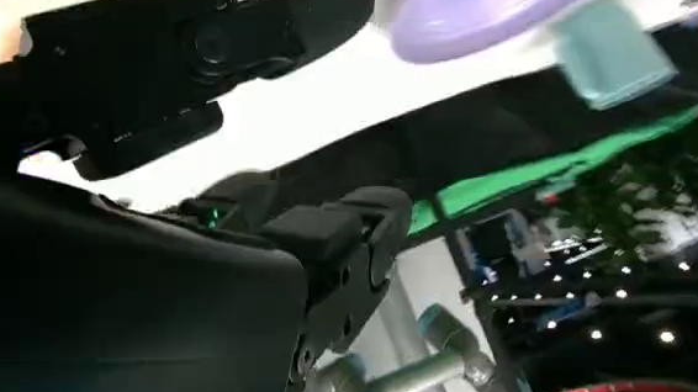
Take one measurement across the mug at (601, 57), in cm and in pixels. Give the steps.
Physical size ≈ 8.2 cm
Opposite edges: (568, 78), (644, 31)
Apparent size = √((644 - 568)² + (78 - 31)²) = 89 px
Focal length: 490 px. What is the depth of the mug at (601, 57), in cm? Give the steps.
Depth = focal length × physical size / apparent size = 490 × 8.2 / 89 = 45.1 cm
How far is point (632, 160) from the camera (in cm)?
381.8
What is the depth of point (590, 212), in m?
4.06
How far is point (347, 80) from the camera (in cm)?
44.1
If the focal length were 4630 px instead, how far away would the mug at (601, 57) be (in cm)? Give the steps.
Depth = focal length × physical size / apparent size = 4630 × 8.2 / 89 = 426.6 cm
